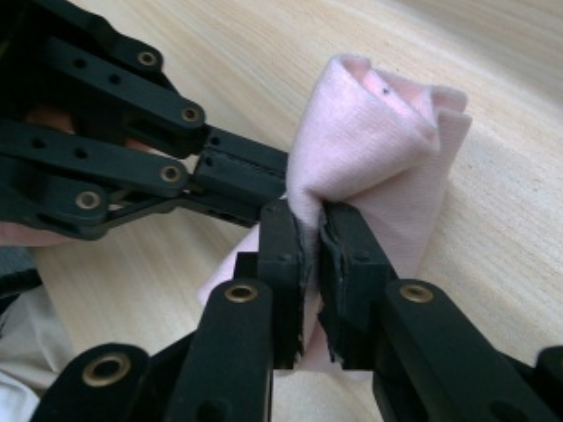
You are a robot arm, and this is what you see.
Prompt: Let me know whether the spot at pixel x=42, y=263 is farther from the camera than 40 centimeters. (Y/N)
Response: N

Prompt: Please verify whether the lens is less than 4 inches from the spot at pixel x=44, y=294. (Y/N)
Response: N

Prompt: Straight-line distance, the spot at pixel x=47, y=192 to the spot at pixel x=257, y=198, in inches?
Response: 2.2 inches

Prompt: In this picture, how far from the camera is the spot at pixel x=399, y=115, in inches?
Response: 3.1 inches

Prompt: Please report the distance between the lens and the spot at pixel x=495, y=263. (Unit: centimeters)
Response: 12.4 centimeters

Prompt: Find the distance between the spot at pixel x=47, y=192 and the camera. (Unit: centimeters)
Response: 9.5 centimeters

